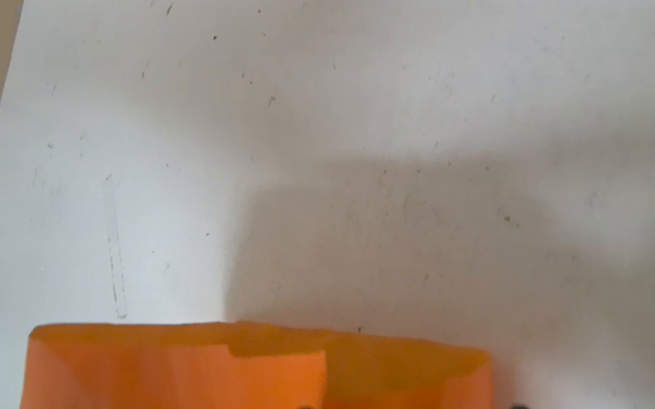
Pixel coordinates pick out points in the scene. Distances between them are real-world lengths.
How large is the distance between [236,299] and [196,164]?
74 mm

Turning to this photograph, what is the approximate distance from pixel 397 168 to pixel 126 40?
25.5 centimetres

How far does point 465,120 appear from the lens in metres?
0.153

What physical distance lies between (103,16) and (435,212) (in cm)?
32.8

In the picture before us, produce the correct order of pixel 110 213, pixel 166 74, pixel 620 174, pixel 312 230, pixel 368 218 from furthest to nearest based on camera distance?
pixel 110 213, pixel 166 74, pixel 312 230, pixel 368 218, pixel 620 174

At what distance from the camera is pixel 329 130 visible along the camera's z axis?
199 millimetres

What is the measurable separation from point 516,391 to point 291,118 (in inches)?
5.31

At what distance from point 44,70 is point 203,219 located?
0.988 ft

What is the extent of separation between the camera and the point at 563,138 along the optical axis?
12.9cm

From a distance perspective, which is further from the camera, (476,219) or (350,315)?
(350,315)

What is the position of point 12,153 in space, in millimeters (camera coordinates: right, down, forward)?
(-281, -48, 504)

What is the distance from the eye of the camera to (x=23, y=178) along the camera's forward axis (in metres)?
0.473

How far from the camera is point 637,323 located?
11.5 centimetres

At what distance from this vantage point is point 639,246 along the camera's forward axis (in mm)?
115

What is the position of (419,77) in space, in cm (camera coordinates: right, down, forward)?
(3.3, -4.2, 16.7)

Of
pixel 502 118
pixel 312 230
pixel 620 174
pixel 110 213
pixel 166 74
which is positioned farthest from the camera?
pixel 110 213

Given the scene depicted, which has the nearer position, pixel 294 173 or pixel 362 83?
pixel 362 83

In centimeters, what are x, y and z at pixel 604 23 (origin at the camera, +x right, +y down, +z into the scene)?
(7.7, -4.7, 12.2)

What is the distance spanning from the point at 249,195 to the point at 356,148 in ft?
0.219

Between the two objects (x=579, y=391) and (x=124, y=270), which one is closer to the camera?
(x=579, y=391)

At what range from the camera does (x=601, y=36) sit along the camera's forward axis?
122mm

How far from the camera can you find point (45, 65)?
46.6cm

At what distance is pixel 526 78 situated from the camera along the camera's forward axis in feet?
0.453
